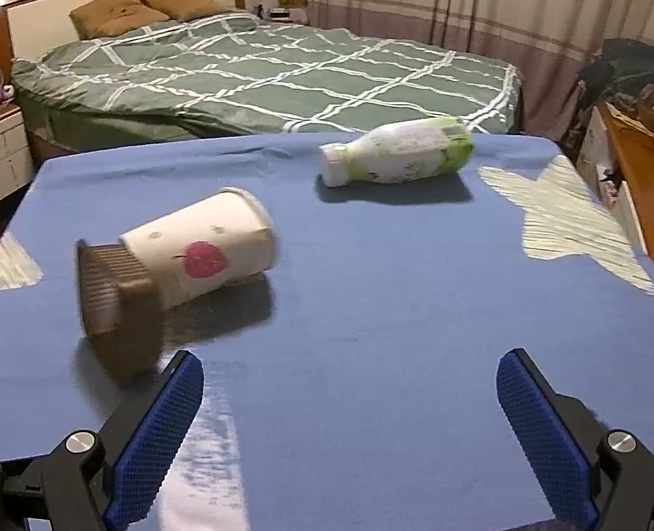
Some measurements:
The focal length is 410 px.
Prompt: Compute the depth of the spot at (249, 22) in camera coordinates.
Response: Approximately 220.2 cm.

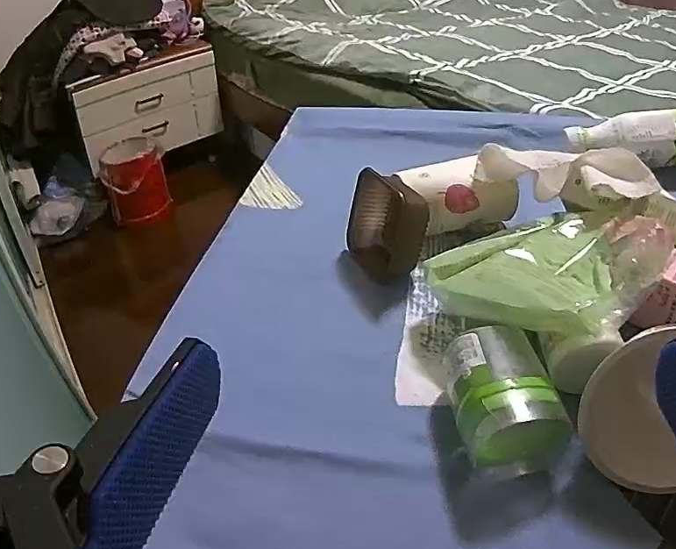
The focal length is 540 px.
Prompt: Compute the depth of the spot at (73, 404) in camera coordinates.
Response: Approximately 105.8 cm.

